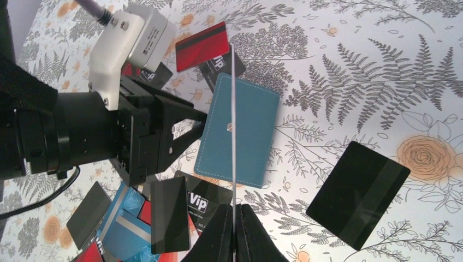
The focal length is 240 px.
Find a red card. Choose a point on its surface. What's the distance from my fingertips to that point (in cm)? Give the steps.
Where the fingertips would meet: at (237, 216), depth ≈ 9.5 cm
Red card: at (205, 46), depth ≈ 33.4 cm
Forward = object depth - fingertip depth = 33.4 - 9.5 = 23.9 cm
Right of the fingertips ≈ -4.1 cm
Down from the fingertips ≈ -15.8 cm
Total distance = sqrt(forward^2 + right^2 + down^2) = sqrt(23.9^2 + (-4.1)^2 + (-15.8)^2) = 28.9 cm
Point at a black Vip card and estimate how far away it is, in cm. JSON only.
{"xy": [208, 195], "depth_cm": 27.4}
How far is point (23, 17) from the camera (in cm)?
59.8
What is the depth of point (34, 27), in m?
0.583
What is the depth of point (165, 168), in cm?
21.0
